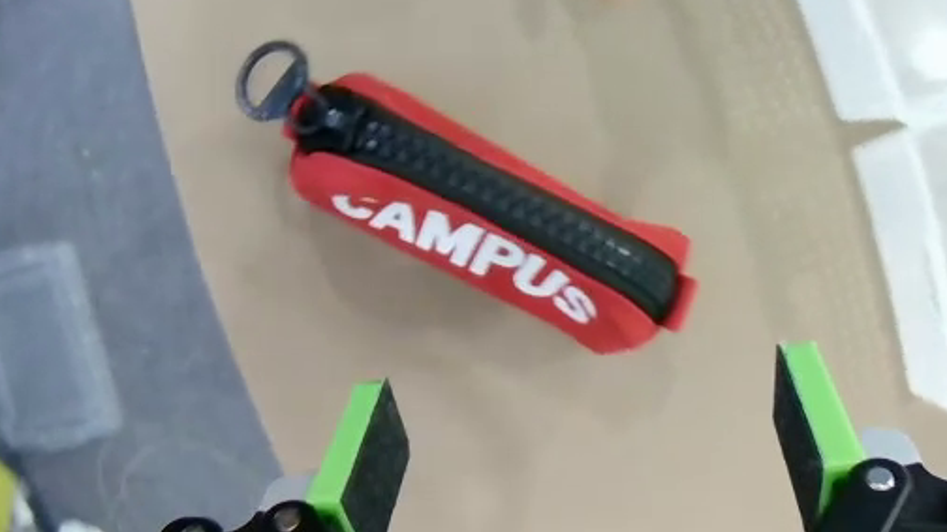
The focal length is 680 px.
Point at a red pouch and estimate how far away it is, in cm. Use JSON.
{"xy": [485, 220], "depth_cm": 29.2}
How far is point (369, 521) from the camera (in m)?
0.110
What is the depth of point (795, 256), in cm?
43.7
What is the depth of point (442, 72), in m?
0.395
